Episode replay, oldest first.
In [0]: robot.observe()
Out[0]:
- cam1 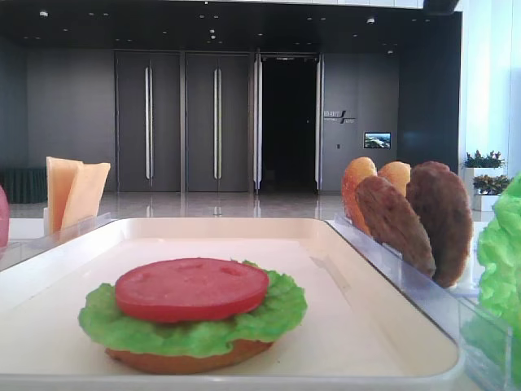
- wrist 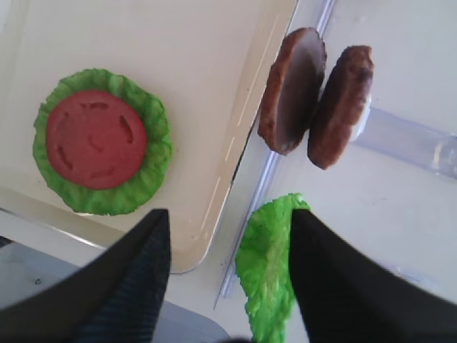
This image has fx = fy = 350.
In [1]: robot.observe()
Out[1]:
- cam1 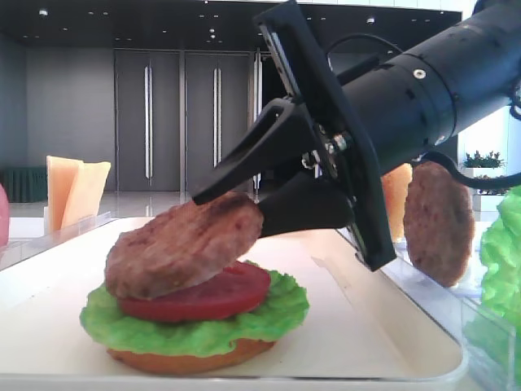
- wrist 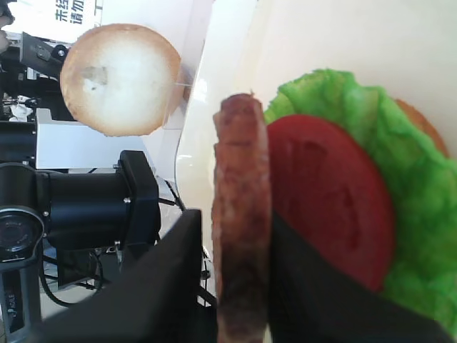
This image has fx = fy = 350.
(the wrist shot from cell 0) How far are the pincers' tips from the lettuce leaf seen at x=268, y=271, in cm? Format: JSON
{"result_cm": 17.3}
